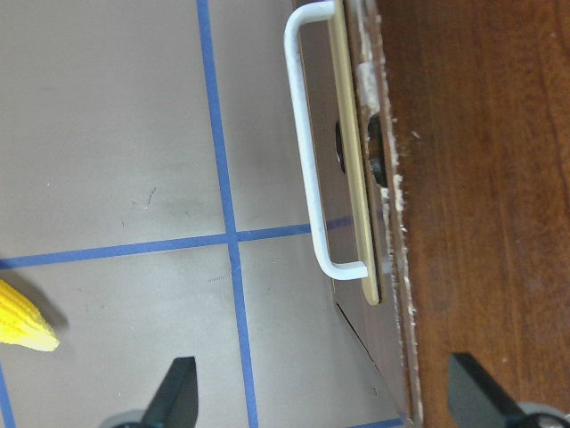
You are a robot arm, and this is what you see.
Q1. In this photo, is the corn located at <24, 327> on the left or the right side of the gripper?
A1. left

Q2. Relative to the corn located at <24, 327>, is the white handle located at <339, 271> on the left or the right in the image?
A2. right

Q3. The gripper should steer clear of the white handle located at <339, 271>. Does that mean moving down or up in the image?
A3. down

